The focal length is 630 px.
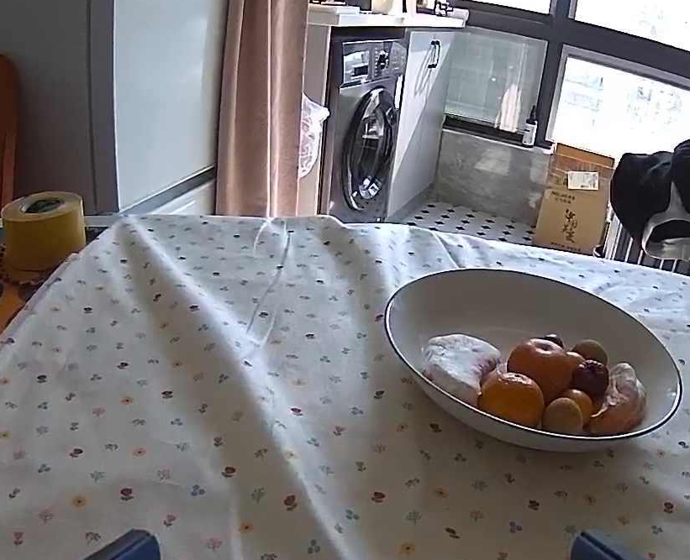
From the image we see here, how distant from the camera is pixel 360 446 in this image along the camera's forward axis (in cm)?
34.9

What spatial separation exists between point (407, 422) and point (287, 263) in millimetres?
235

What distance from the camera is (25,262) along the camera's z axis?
1.700 ft

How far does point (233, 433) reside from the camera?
34.3cm

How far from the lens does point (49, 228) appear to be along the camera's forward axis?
0.516m

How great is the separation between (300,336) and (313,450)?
0.122 m

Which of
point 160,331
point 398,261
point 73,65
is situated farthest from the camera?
point 73,65

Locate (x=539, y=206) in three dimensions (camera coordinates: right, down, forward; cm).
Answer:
(82.3, -33.3, 258.1)

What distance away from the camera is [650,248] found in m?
1.273

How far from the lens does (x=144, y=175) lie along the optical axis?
110.9 cm

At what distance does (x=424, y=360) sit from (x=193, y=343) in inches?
6.10

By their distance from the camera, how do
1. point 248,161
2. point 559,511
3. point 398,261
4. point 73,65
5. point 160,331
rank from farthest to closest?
1. point 248,161
2. point 73,65
3. point 398,261
4. point 160,331
5. point 559,511

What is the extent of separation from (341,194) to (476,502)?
5.587 ft

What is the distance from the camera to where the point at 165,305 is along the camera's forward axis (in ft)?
1.517

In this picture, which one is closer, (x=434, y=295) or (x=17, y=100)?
(x=434, y=295)

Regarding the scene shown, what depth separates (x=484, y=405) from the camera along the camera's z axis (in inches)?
13.79

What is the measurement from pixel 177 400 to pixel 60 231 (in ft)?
0.822

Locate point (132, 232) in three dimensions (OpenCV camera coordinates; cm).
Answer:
(-20.3, -5.0, 57.7)

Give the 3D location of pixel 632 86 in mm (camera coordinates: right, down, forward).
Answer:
(1307, -951, 2607)

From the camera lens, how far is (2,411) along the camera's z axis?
0.339 m

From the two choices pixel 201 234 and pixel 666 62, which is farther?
pixel 666 62

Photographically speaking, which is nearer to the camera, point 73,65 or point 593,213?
point 73,65

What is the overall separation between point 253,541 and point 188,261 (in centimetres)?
32.0
